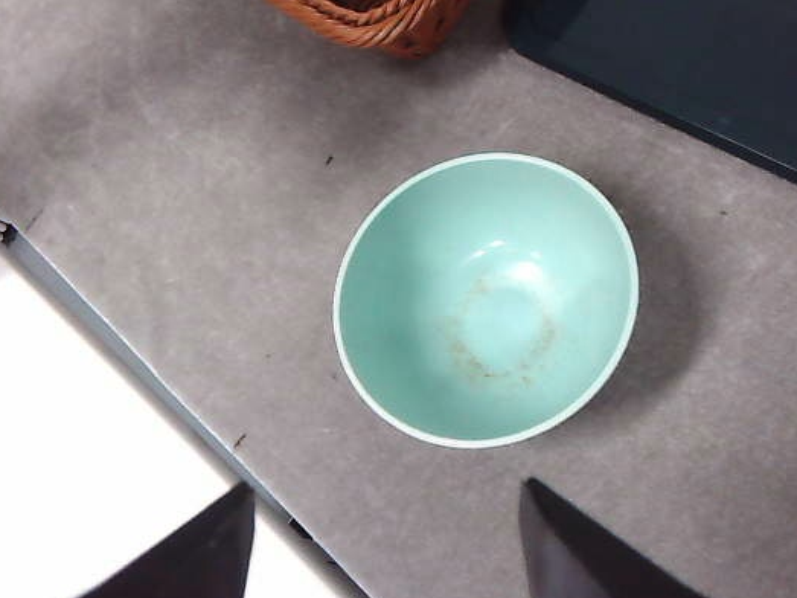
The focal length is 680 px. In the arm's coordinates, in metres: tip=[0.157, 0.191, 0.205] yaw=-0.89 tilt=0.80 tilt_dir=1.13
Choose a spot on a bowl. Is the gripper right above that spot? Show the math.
Bowl: at (486, 298)
Where the gripper would land: (565, 547)
Error right in the picture ≈ -0.027 m
Error up in the picture ≈ 0.112 m
Picture right, in the arm's axes = (cos(yaw), sin(yaw)) = (cos(-0.89), sin(-0.89)) = (0.629, -0.777)
Picture up, in the arm's axes = (-sin(yaw), cos(yaw)) = (0.777, 0.629)
Move = error right · picture right + error up · picture up = -0.027 · (0.629, -0.777) + 0.112 · (0.777, 0.629) = (0.070, 0.091) m
Goal = tip + move = (0.157, 0.191) + (0.070, 0.091) = (0.227, 0.282) m
Length of the move = √(0.070² + 0.091²) = 0.115 m
Lined up (within 0.02 m)? 0.115 ≥ 0.02, so no
